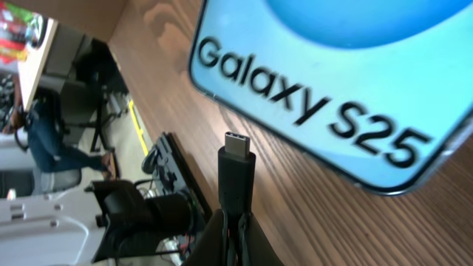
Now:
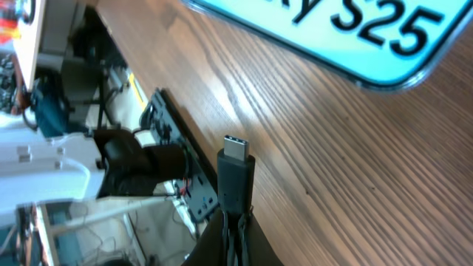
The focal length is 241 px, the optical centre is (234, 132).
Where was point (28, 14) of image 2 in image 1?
[37, 39]
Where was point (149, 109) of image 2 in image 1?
[153, 153]
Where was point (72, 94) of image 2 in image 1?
[69, 115]
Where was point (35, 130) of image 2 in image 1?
[25, 150]
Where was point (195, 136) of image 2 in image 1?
[201, 187]
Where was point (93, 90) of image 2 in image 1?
[90, 113]
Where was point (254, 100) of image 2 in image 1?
[268, 159]
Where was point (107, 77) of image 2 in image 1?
[106, 102]
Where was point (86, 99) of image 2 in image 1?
[82, 121]
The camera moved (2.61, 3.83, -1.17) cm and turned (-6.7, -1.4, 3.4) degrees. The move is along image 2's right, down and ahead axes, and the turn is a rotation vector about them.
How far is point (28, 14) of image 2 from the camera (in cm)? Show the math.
Same point in image 1: (37, 39)
Lens distortion: small
Corrected for the turn = (37, 39) rotated by (6.7, 1.4, -3.4) degrees = (31, 20)
Disparity in y = 20 − 14 = 6 px, too small to triangulate
Estimated depth ≈ 145.8 cm
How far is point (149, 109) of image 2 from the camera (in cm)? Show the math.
Same point in image 1: (153, 153)
Lens distortion: small
Corrected for the turn = (153, 153) rotated by (6.7, 1.4, -3.4) degrees = (160, 129)
Disparity in y = 129 − 109 = 20 px
Pixels from centre = 129 − 132 = -3 px
Depth = (focal length × move down − pixels from centre × move ahead) / disparity = (241 × 3.83 − (-3) × (-1.17)) / 20 = (923.03 − 3.51) / 20 = 919.52 / 20 = 46.0 cm
